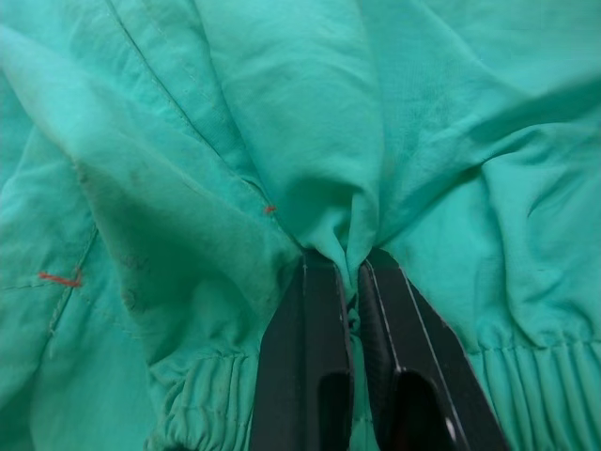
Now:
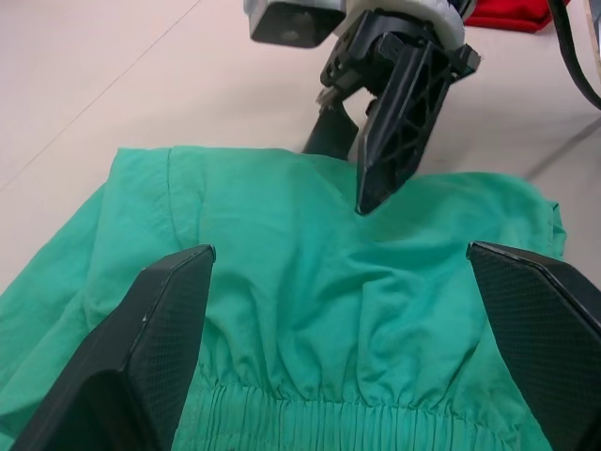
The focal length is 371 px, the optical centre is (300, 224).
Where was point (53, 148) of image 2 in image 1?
out of view
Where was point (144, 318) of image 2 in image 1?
on the gripper
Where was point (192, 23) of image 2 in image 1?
out of view
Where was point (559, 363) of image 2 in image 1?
on the gripper
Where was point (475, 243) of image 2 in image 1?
on the gripper
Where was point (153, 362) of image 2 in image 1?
on the gripper
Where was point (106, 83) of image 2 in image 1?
out of view
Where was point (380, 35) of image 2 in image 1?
out of view
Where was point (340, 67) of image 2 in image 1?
out of view
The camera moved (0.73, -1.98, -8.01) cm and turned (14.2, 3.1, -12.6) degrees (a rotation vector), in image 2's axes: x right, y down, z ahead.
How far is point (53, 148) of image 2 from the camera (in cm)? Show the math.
In image 1: out of view, so can't triangulate
Depth by eye ~ 27.7 cm
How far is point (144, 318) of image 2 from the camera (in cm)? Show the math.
In image 1: it moves with the camera, so can't triangulate
Depth by eye ~ 6.2 cm
